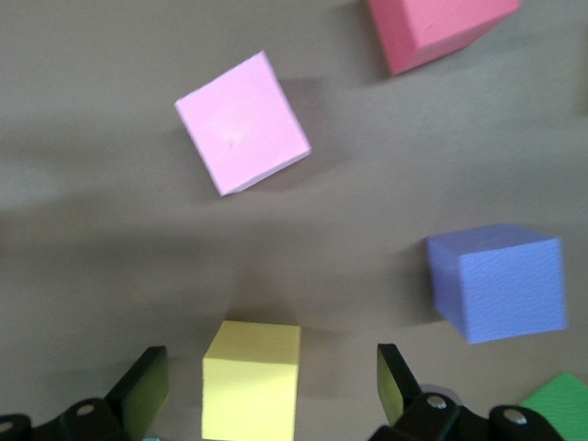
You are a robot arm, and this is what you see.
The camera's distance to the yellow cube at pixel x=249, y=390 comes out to 23.0 centimetres.
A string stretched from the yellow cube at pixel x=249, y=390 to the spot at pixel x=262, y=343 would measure 3.5 centimetres.
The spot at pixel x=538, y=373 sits 28.6 centimetres from the camera.
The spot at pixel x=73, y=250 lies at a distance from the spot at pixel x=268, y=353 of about 17.7 centimetres.
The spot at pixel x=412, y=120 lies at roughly 26.1 centimetres from the camera.
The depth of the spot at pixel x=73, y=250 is 28.2 centimetres.
